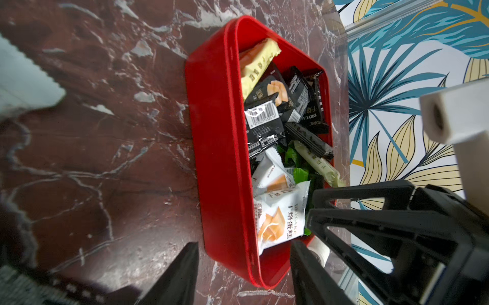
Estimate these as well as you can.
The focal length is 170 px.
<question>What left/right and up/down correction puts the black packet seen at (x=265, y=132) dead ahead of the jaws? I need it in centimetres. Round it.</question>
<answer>right by 2, then up by 3</answer>
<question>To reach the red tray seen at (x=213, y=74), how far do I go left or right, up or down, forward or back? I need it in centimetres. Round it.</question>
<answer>left by 2, then up by 8, then forward by 7</answer>
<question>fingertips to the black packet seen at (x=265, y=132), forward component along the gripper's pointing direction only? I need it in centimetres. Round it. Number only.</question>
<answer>8</answer>
